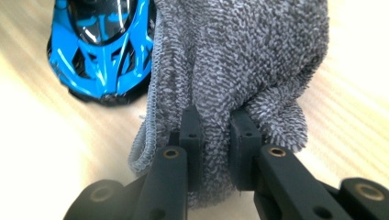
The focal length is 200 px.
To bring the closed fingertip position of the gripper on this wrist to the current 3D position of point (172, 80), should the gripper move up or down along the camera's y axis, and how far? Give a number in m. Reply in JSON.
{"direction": "up", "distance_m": 0.020}

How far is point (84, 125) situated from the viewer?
0.128 meters

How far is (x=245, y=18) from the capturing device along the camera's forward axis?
0.077 meters

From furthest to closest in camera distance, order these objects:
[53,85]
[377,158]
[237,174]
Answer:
[53,85] → [377,158] → [237,174]

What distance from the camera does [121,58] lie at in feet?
0.404

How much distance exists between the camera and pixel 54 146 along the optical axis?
4.93 inches

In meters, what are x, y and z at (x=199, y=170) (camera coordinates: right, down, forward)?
(0.002, 0.022, 0.072)

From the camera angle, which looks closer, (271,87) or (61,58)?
(271,87)

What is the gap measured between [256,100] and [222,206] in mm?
63

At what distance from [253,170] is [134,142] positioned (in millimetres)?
73

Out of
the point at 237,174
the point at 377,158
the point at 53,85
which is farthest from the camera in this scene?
the point at 53,85

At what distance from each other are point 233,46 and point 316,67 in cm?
4.0

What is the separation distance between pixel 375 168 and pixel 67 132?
186 mm

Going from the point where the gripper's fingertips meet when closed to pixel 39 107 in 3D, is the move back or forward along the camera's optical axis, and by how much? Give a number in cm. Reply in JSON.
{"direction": "forward", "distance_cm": 2.0}

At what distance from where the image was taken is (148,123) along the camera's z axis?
0.308 ft

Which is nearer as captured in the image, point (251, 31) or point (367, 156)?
point (251, 31)

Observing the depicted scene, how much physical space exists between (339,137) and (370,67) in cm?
5.2

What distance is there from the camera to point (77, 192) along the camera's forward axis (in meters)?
0.118

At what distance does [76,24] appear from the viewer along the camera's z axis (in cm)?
12.2

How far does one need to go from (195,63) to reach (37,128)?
0.116 metres

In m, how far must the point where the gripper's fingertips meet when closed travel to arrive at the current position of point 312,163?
0.065

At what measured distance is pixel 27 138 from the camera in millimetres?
127

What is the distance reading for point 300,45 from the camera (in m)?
0.079

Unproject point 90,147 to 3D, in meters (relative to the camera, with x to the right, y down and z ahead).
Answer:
(-0.065, 0.024, 0.124)

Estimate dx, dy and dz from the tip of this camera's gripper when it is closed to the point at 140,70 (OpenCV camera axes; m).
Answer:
(-0.042, -0.031, 0.012)

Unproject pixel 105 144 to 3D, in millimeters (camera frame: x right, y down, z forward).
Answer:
(-56, 22, 124)

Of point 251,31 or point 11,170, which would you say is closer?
point 251,31
